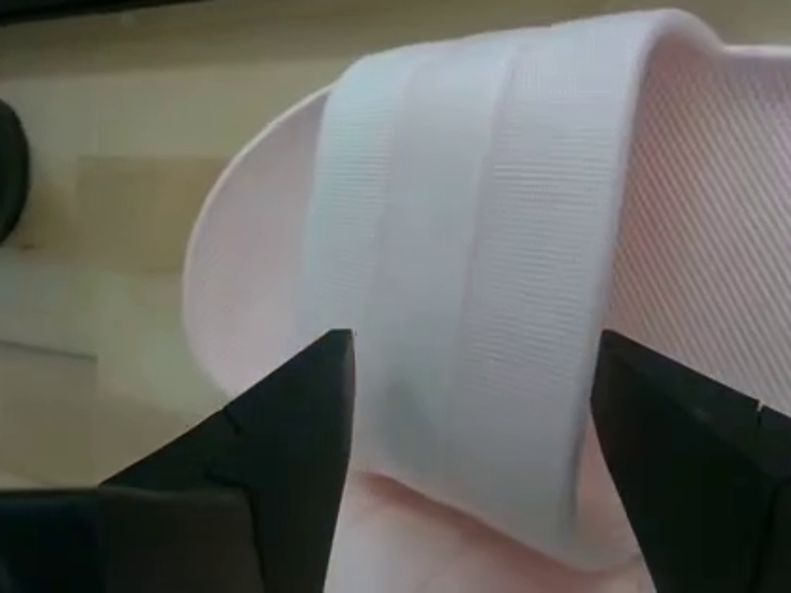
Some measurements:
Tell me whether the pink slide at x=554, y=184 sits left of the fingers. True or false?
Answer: false
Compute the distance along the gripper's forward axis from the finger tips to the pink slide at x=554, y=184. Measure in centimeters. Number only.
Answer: 0.9
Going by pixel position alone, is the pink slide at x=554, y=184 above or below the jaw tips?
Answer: above
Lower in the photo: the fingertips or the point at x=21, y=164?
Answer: the fingertips
